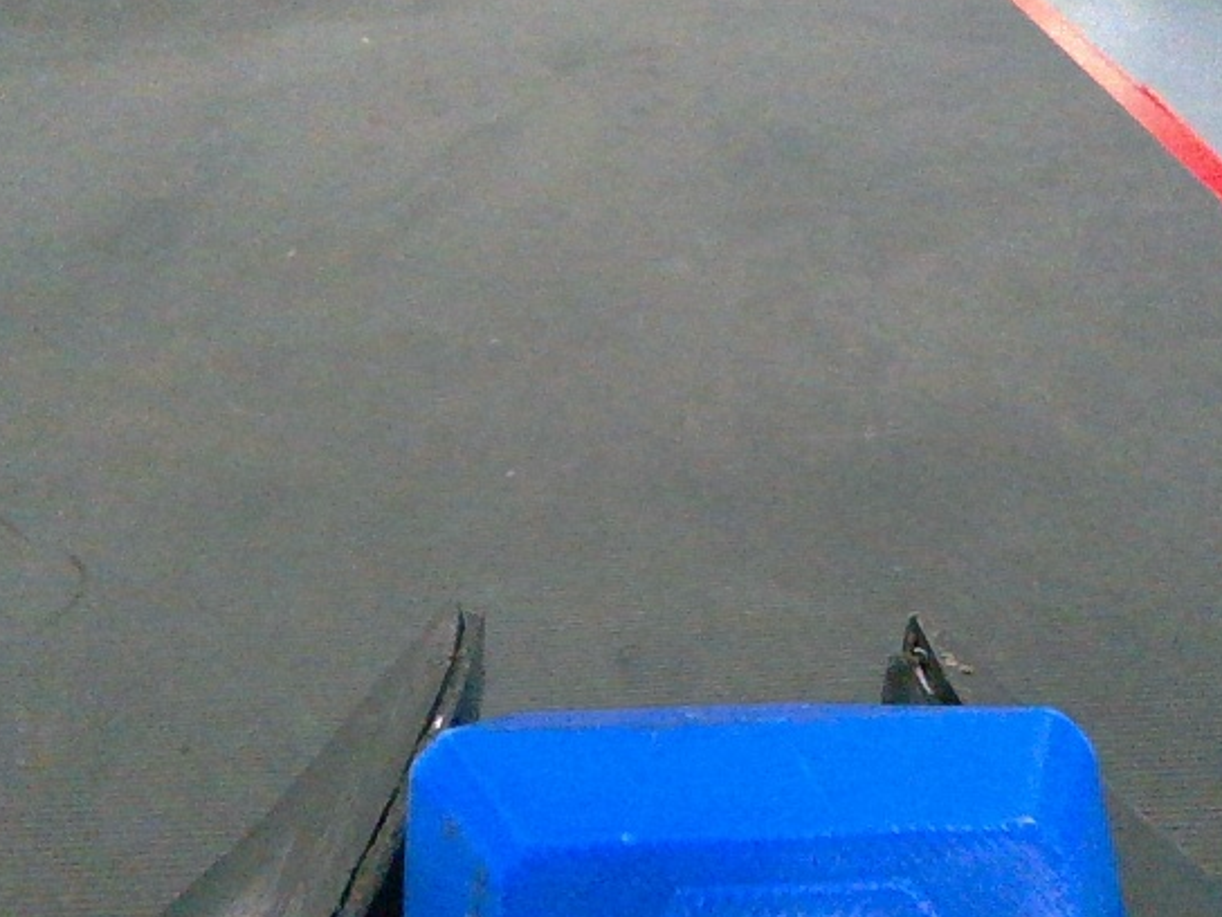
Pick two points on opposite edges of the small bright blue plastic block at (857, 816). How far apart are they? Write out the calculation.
True size: about 4.6 cm
Opposite edges: (409, 816), (1104, 816)
Size in pixels = 1104 - 409 = 695 px
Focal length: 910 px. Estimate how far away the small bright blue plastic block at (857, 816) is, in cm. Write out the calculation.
Depth = focal length * true size / size in pixels = 910 * 4.6 / 695 = 6.0 cm
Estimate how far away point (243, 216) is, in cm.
64.8
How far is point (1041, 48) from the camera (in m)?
0.793
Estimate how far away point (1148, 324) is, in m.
0.487
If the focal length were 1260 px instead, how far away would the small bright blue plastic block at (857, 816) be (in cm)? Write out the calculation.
Depth = focal length * true size / size in pixels = 1260 * 4.6 / 695 = 8.3 cm
